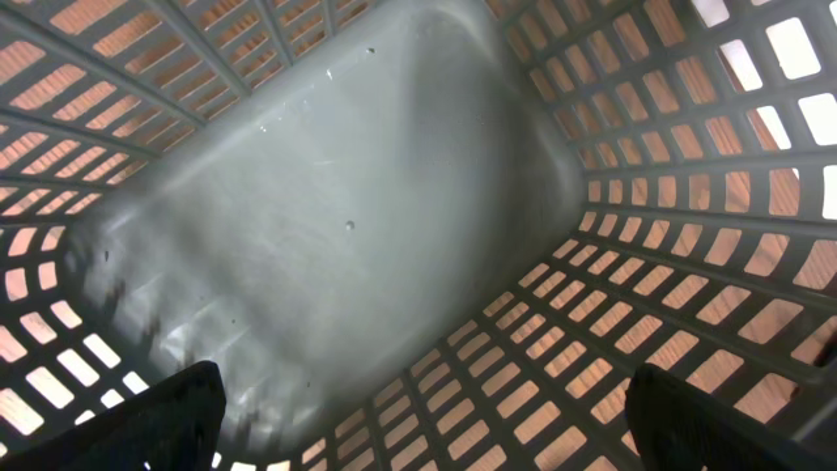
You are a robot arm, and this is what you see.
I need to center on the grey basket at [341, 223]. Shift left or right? left
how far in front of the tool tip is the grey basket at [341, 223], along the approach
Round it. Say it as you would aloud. twenty-four centimetres
